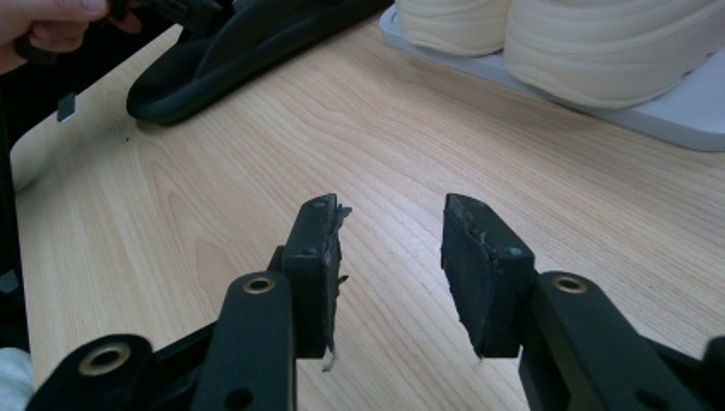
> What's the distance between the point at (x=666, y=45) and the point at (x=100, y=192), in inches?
Best guess: 15.1 inches.
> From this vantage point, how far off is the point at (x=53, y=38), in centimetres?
26.3 centimetres or so.
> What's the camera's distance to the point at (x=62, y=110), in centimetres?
Depth: 41.4 centimetres.
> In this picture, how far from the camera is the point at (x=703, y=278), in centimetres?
It's about 14.6 centimetres away.
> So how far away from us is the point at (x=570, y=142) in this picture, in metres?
It's 0.196 metres away.
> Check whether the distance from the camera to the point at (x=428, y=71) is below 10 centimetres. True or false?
false
